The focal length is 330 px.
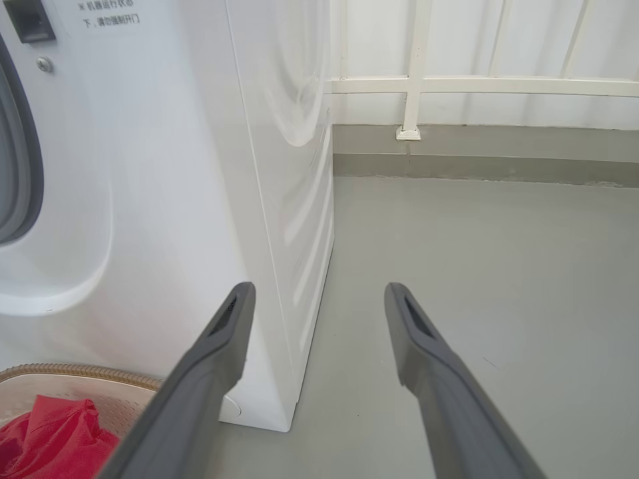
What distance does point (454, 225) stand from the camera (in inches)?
28.97

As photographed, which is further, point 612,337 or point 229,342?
point 612,337

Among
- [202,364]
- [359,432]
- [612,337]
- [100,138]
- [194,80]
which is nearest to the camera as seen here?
[202,364]

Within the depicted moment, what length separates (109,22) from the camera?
0.130 meters

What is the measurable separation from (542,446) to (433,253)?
360 millimetres

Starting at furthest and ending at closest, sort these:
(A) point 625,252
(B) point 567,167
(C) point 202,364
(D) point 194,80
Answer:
(B) point 567,167 → (A) point 625,252 → (D) point 194,80 → (C) point 202,364

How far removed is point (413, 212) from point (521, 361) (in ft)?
1.288

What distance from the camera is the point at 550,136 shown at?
936mm

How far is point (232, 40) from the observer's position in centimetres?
16.3

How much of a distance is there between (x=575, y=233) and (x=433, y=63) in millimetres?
558

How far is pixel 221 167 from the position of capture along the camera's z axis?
0.170 m

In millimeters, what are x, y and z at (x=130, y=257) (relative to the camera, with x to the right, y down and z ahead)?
(-132, 13, 223)

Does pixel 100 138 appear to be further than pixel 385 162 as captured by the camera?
No

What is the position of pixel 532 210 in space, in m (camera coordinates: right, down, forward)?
(0.495, -0.067, 0.765)

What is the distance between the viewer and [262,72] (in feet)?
0.683

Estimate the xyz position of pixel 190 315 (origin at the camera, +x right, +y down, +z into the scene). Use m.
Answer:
(-0.103, 0.061, 0.256)

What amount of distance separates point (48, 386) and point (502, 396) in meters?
0.567

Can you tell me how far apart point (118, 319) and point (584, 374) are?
590 mm

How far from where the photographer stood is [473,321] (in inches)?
21.19

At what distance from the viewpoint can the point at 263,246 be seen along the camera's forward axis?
0.243 meters

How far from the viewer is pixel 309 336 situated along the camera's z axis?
46.5cm

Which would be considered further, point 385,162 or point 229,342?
point 385,162

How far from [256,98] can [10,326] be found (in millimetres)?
367
